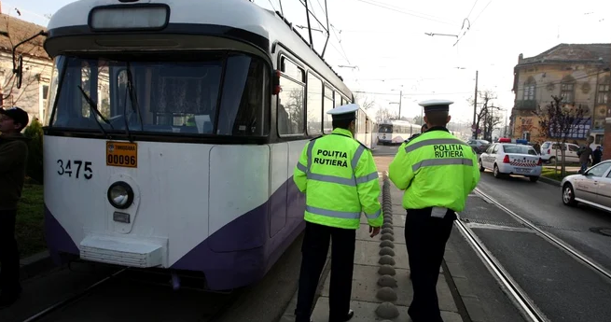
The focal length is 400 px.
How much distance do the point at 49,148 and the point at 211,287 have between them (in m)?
2.03

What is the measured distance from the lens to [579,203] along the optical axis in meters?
10.9

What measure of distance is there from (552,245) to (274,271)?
16.4ft

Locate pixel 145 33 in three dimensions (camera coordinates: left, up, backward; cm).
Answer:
(136, 109, -347)

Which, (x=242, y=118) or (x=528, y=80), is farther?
(x=528, y=80)

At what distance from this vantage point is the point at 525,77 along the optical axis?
5505cm

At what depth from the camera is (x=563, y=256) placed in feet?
21.0

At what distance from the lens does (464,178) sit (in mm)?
3402

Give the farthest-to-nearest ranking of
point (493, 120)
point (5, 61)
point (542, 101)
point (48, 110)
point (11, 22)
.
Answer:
point (493, 120)
point (542, 101)
point (11, 22)
point (5, 61)
point (48, 110)

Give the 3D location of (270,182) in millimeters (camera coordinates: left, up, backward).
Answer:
(341, -207, -3892)

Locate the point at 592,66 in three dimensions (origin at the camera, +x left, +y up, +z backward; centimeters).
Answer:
(-3677, 1206, -5070)

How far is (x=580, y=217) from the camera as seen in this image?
9.78 m

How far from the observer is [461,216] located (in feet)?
30.1

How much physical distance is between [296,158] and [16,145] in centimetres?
290

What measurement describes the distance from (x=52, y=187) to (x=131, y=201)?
0.93m

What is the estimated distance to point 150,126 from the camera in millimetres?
3581

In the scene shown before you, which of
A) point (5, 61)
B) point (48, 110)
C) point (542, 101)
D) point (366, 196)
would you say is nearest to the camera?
point (366, 196)

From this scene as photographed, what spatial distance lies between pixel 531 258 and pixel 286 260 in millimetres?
3834

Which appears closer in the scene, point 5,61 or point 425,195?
point 425,195

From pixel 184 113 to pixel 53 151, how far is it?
53.8 inches

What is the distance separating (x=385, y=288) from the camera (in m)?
4.31

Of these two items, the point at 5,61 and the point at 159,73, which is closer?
the point at 159,73

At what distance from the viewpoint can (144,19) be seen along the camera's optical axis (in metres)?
3.47
